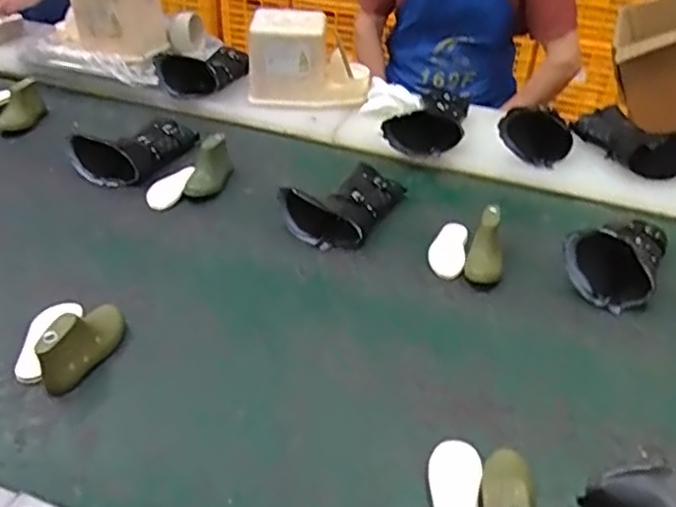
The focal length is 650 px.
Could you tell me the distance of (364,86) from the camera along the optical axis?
4.434 ft

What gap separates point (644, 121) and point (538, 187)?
49.3 cm

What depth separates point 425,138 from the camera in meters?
1.22

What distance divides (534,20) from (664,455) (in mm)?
1047

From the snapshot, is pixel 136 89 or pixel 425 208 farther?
pixel 136 89

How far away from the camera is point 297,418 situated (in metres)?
0.78

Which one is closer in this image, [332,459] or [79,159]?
[332,459]

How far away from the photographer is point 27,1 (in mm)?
1452

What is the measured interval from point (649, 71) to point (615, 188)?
431 mm

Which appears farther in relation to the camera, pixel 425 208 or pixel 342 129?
pixel 342 129

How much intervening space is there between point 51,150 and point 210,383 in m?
0.64

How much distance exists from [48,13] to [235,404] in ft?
3.91

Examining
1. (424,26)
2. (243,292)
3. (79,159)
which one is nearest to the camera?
(243,292)

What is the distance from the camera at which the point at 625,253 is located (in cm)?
92.5

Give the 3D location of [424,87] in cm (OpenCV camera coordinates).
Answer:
(21.2, -40.5, 158.9)

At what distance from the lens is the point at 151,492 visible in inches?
26.96

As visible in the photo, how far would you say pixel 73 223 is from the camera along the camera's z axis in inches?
41.61

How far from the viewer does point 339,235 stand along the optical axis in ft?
3.35

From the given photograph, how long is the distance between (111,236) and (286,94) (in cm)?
49.1

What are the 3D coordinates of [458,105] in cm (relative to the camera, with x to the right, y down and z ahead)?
(24.1, -29.7, 130.5)

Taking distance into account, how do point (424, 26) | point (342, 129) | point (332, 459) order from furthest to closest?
point (424, 26), point (342, 129), point (332, 459)

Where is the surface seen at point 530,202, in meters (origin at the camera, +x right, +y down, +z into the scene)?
(0.345, -0.090, 1.165)

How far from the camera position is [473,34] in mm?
1510
